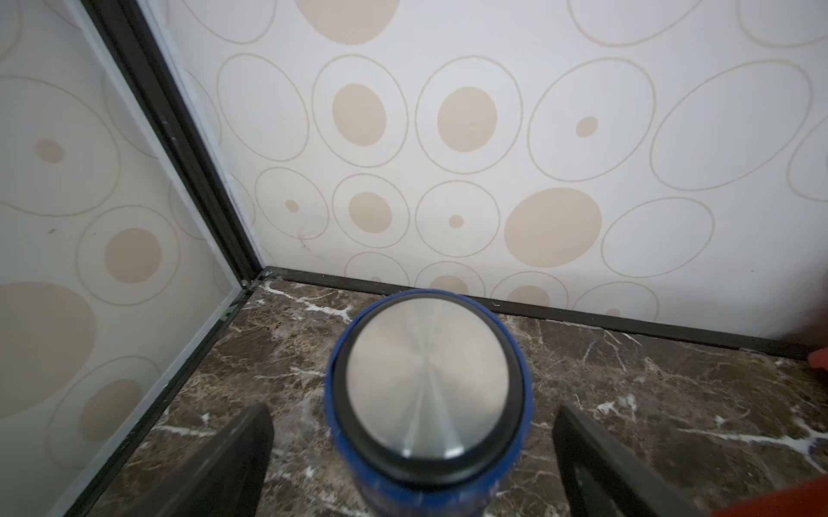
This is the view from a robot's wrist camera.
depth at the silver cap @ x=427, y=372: 8.7 cm.
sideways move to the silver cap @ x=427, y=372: 0.5 cm right.
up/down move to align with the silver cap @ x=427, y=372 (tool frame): 2.0 cm up.
